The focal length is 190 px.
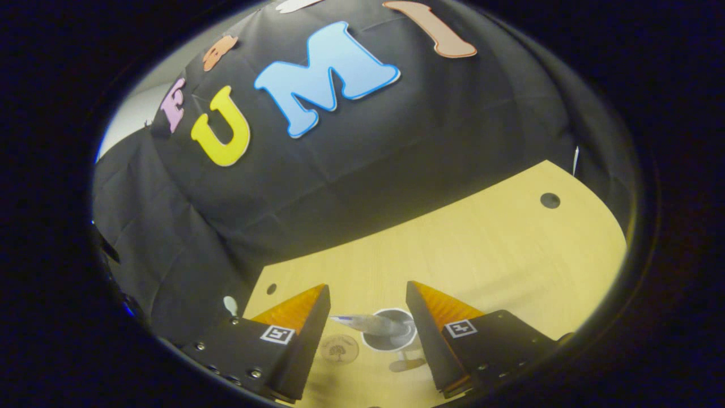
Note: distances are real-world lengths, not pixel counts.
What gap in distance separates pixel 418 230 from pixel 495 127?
39.9 centimetres

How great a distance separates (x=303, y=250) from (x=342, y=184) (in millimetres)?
370

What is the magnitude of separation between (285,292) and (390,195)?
0.430 m

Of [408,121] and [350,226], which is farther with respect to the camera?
[350,226]

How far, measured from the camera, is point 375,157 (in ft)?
1.500

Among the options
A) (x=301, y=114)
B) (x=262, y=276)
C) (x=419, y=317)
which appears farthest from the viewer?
(x=262, y=276)

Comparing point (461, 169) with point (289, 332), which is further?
point (461, 169)

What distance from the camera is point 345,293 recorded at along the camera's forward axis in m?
0.367

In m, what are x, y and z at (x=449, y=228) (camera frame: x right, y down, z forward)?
(0.202, 0.015, 0.373)

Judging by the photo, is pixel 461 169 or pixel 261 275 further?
pixel 261 275

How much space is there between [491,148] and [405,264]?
42.1 centimetres

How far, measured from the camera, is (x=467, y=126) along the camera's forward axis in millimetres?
358

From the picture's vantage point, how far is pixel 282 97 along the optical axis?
0.388m

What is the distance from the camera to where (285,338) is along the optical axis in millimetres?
65

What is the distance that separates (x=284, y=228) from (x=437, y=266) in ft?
1.865

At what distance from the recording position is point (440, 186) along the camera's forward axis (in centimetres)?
46.9

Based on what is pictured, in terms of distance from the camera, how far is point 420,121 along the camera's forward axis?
0.375m

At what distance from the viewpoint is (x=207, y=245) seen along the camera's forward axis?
84.0 centimetres

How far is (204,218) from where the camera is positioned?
2.607 ft

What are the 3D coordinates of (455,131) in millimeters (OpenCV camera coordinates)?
(248, -258, 373)

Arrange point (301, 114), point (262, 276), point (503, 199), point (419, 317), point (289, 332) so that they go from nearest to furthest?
1. point (289, 332)
2. point (419, 317)
3. point (503, 199)
4. point (301, 114)
5. point (262, 276)

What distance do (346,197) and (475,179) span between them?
0.381m

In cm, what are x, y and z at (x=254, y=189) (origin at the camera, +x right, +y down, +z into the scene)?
(-37.5, -13.5, 60.3)
